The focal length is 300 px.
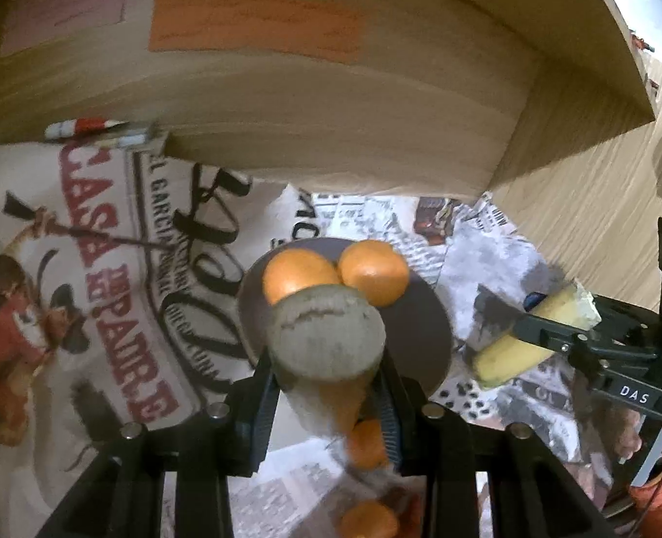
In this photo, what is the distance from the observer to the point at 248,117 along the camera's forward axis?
0.888 ft

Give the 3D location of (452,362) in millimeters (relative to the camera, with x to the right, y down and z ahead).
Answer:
(115, 87, 255)

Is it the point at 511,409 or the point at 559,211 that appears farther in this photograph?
the point at 559,211

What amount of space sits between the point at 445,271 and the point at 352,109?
0.232m

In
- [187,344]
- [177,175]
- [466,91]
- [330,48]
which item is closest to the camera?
[177,175]

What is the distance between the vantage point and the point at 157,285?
0.733ft

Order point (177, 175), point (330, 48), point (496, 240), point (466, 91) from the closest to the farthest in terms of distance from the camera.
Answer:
1. point (177, 175)
2. point (330, 48)
3. point (466, 91)
4. point (496, 240)

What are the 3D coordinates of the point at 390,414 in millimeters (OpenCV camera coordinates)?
(18, 43, 80)

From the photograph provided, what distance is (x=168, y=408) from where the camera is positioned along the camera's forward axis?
172mm

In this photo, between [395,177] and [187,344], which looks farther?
[395,177]

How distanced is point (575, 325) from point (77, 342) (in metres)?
0.363

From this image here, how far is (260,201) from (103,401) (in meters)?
0.230

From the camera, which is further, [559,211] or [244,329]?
[559,211]

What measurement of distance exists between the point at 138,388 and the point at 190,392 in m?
0.041

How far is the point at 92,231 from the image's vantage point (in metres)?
0.160

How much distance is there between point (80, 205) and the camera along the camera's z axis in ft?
0.470

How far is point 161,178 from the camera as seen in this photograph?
0.578 feet

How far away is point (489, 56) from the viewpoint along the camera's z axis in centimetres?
28.9

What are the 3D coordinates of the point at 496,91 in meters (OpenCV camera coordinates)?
(0.244, -0.263, 0.334)

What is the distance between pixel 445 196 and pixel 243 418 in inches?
18.58

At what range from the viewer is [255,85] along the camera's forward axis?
24.9cm

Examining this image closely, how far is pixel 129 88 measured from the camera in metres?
0.194

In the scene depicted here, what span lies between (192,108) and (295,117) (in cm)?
11.0
